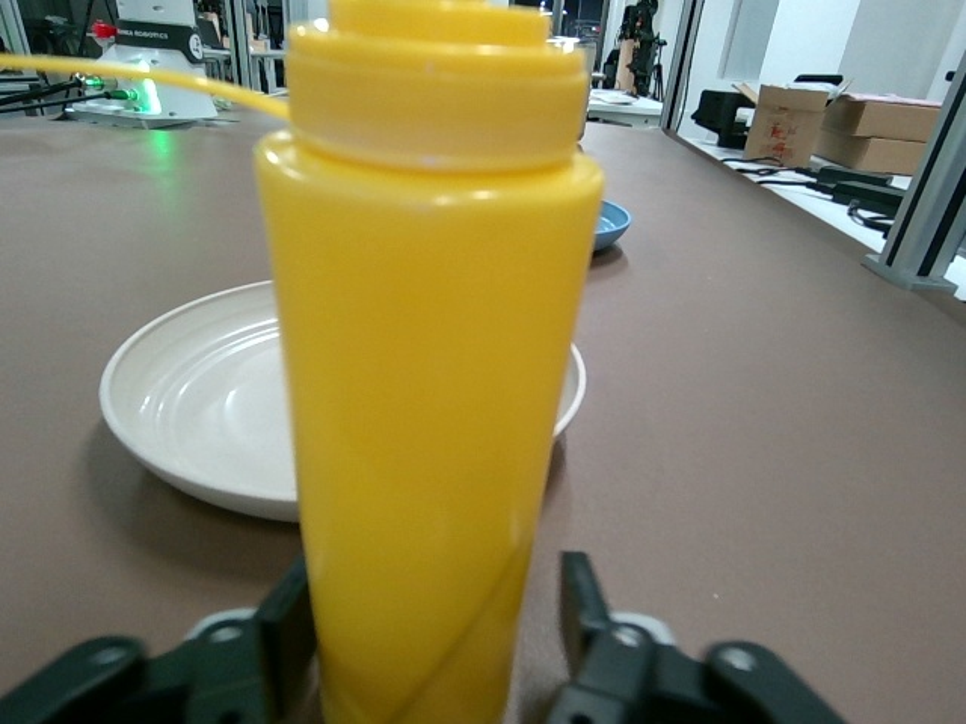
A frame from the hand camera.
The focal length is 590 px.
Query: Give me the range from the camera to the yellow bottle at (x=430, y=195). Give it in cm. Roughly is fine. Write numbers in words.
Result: six centimetres
